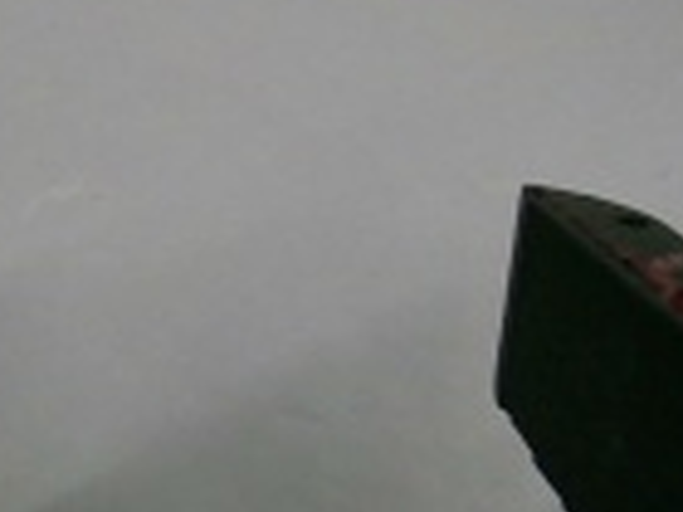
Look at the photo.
1. How far is the spot at [407, 304] from me, looking through this camera?
Approximately 142mm
2. From where this photo was taken, how far away is the spot at [421, 182]?
Approximately 155mm
3. In this picture, how far from the camera is the spot at [17, 343]?
Approximately 128mm
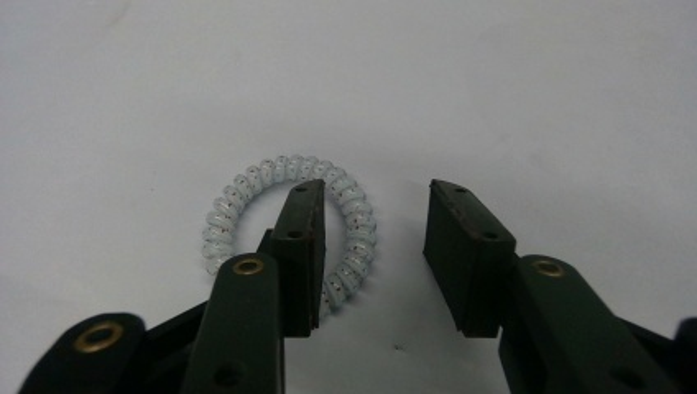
4. How far is the spot at [490, 186] from me, looking through this camera?
Approximately 120mm
5. From where this photo was taken, how far away is the spot at [283, 268]?
Approximately 72mm
6. In this picture, how far from the camera is the spot at [441, 104]?
Approximately 136mm
